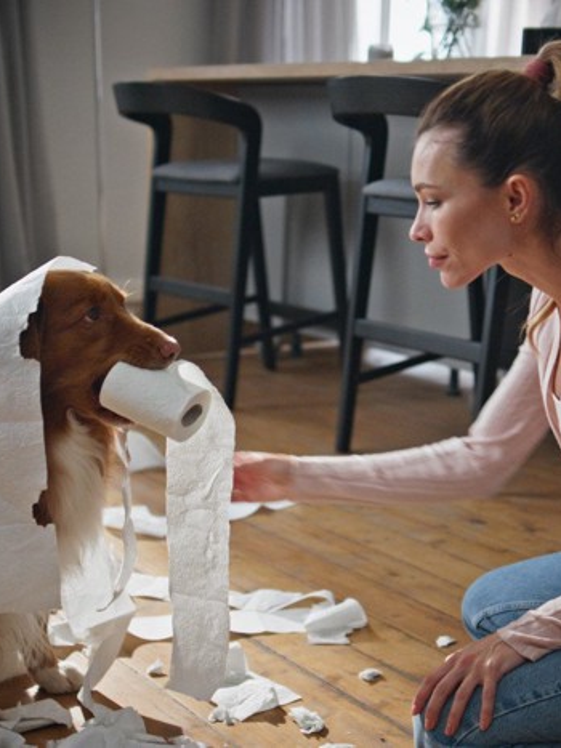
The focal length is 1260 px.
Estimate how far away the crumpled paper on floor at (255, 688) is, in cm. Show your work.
Edge pixels: (210, 697), (300, 697)
True size ≈ 12.0 cm
Size in pixels = 300 − 210 = 90 px
Depth = focal length × true size ÷ size in pixels = 1260 × 12.0 ÷ 90 = 168.0 cm
